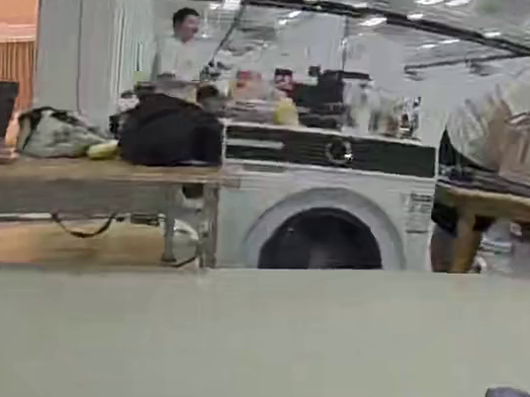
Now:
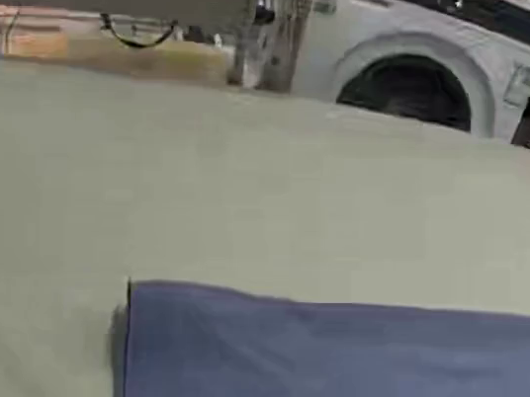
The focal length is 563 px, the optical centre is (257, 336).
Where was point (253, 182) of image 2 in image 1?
[153, 349]
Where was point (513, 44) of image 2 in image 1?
[405, 179]
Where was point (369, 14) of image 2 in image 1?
[272, 181]
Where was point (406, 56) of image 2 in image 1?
[314, 210]
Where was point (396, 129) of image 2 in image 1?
[293, 282]
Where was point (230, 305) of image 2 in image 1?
out of view
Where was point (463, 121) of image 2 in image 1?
[374, 256]
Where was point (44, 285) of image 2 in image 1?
out of view
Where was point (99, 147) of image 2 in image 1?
[36, 337]
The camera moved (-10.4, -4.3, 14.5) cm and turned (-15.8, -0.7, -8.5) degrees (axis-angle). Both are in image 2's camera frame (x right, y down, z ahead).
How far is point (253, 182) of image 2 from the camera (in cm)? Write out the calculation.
Match in image 1: (153, 349)
Lens distortion: small
Without the rotation = (153, 349) rotated by (15.8, 0.7, 8.5) degrees = (167, 175)
Disparity in x = 167 − 253 = -86 px
Pixels from centre = 167 − 257 = -90 px
Depth = (focal length × move right − pixels from centre × move ahead) / disparity = (563 × (-10.4) − (-90) × 14.5) / (-86) = (-5855.2 − (-1305)) / (-86) = -4550.2 / (-86) = 52.9 cm
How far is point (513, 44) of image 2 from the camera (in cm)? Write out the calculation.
Match in image 1: (405, 179)
Lens distortion: too large to triangulate
Depth ≈ 110.9 cm
